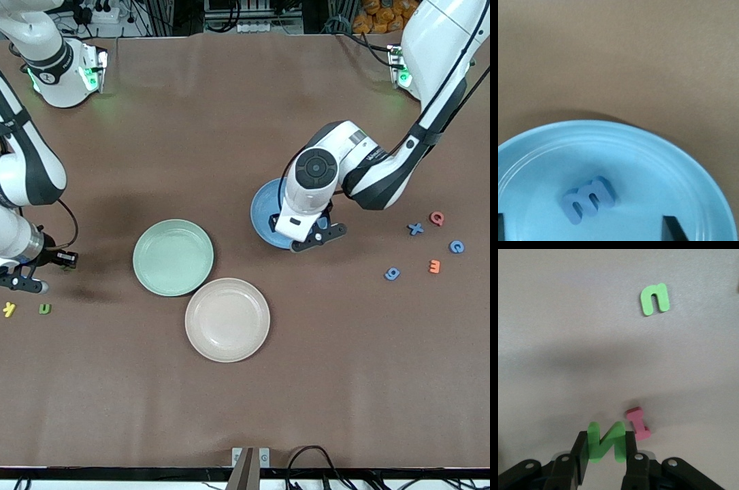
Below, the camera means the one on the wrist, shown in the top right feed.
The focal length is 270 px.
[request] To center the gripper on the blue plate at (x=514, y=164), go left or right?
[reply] left
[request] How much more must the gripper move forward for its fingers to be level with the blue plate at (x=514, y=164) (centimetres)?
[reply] 2.3
